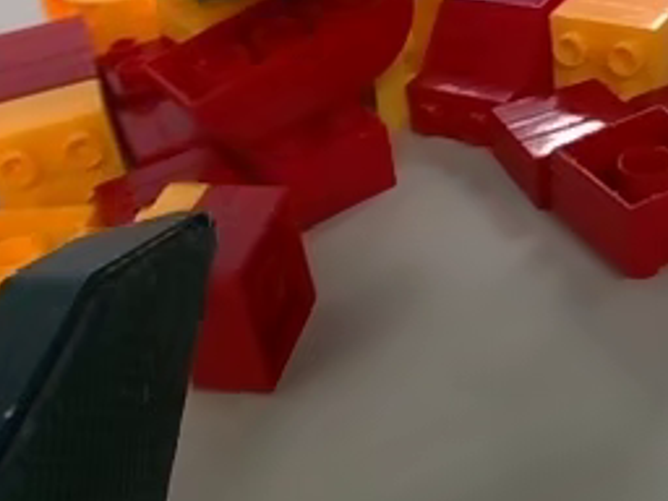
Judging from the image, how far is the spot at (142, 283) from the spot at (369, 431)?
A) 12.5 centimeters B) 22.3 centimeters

A) 12.5 centimeters

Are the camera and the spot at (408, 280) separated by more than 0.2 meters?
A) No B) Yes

B) Yes

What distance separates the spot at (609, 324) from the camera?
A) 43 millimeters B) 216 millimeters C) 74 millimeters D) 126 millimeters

B) 216 millimeters

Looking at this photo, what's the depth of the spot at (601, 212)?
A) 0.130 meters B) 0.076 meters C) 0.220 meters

C) 0.220 meters

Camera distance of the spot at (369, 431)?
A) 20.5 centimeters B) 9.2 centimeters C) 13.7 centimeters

A) 20.5 centimeters

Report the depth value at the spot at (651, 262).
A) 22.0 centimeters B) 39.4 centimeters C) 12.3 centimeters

A) 22.0 centimeters

